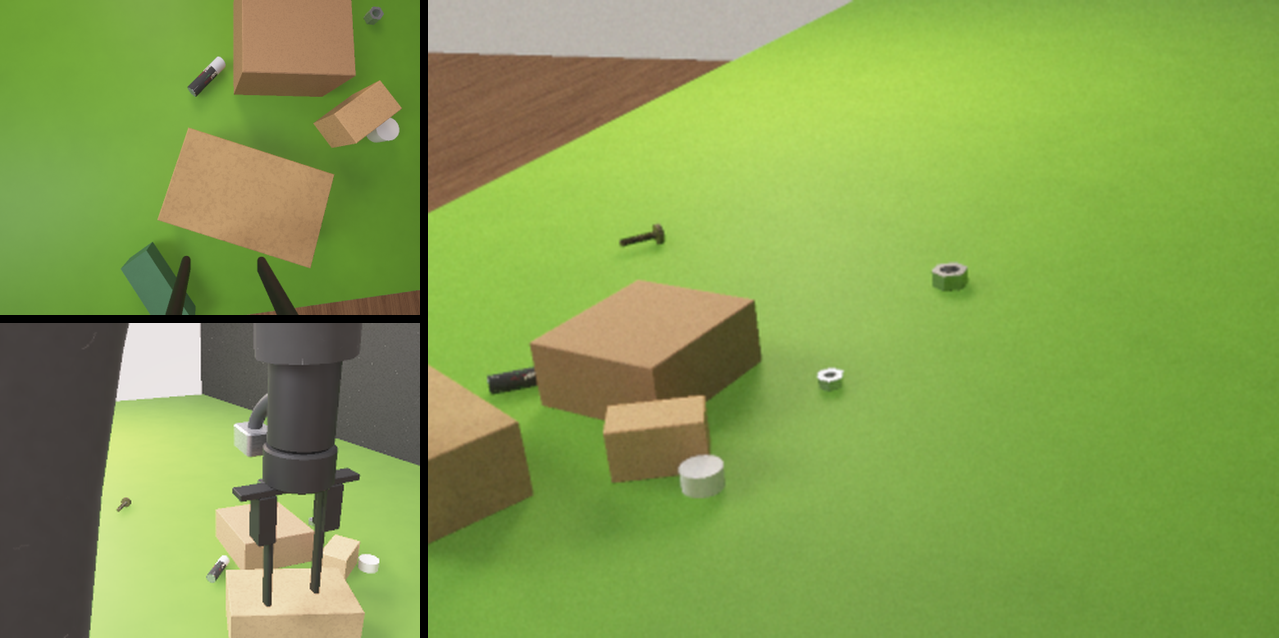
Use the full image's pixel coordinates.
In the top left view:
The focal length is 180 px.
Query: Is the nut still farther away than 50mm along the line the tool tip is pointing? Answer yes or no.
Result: Yes
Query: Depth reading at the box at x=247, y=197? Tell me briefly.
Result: About 153mm from the camera.
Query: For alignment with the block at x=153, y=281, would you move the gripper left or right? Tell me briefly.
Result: Left, as far as I can tell.
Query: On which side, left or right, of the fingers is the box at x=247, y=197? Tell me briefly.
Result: Right!
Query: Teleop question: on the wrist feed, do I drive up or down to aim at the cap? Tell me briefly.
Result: Go up to aim at the cap.
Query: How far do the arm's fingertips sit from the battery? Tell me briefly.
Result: It measures 181mm.
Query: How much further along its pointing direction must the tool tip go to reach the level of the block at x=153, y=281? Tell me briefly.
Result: Roughly 52mm ahead of the tips.
